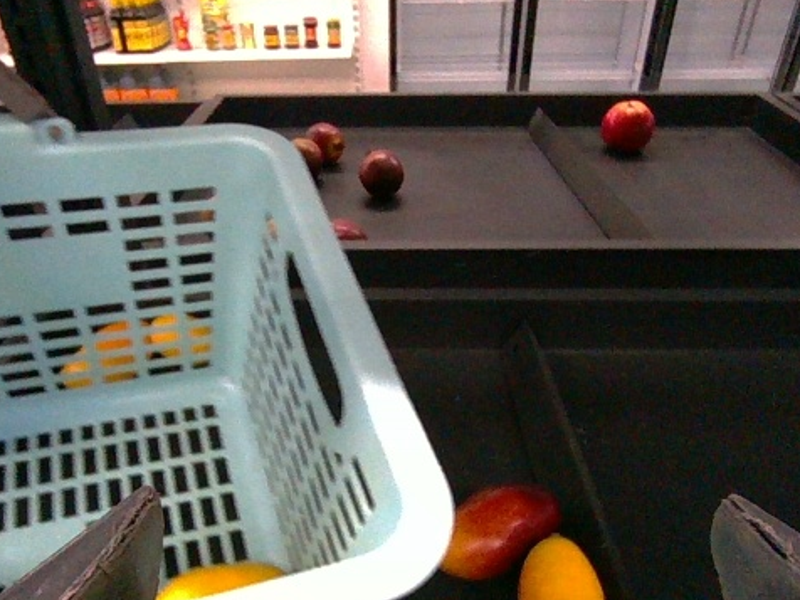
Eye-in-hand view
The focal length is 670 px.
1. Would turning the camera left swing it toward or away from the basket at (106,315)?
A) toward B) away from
A
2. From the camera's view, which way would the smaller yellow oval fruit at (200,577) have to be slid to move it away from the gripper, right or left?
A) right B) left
B
